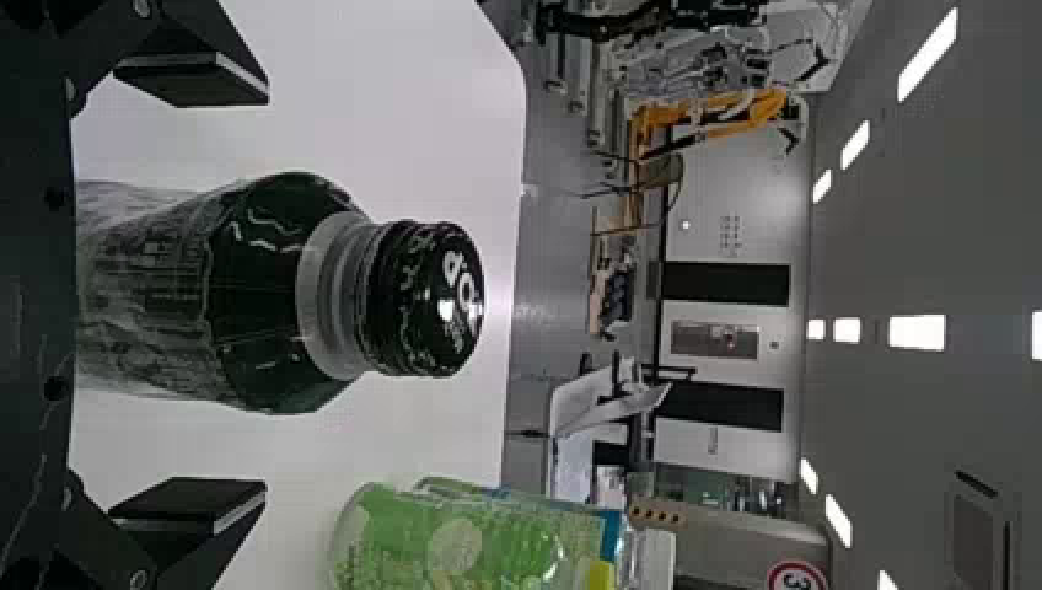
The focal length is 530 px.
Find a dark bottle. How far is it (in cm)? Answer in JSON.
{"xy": [259, 296], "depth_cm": 11.5}
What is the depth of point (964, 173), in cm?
380.6
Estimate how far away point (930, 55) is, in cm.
441.9
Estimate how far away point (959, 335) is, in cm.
371.2
